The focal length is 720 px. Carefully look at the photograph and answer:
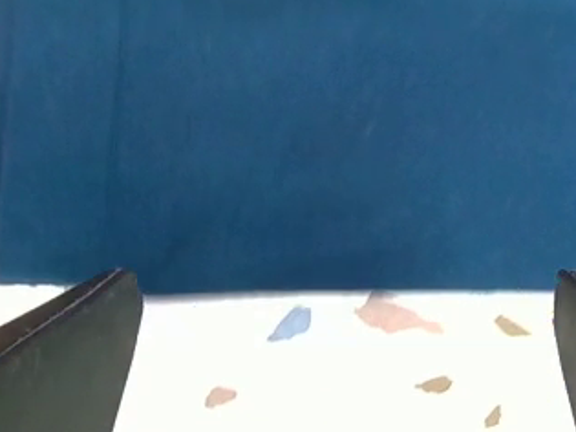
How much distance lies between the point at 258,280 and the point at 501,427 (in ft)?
0.319

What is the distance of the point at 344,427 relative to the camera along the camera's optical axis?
0.226 m

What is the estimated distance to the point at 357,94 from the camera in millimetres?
203

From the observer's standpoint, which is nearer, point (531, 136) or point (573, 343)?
point (573, 343)

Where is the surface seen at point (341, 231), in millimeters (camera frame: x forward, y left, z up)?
(211, -16, -4)

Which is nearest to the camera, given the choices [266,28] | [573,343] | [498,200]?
[573,343]

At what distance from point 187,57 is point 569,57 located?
114 millimetres

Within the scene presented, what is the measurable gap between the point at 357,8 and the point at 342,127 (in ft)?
0.111

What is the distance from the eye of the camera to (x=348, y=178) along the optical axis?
0.208 metres

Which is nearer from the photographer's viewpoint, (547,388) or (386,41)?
(386,41)

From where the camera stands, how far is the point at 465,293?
0.222 metres

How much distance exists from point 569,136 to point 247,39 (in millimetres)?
104

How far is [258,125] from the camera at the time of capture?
0.660 feet

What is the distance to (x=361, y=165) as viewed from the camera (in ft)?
0.682

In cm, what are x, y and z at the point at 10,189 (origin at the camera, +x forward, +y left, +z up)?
(19.7, 7.2, 0.7)

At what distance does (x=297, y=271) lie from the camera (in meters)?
0.213

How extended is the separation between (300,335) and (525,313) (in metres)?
0.074

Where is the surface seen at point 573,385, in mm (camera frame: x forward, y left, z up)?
(131, -54, -32)

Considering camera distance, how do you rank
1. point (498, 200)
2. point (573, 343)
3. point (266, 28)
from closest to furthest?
point (573, 343) < point (266, 28) < point (498, 200)

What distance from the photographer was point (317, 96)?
20.1 centimetres

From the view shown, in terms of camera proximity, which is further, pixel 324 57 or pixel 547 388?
pixel 547 388

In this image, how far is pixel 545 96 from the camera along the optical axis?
0.210 metres

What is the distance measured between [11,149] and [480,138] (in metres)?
0.130
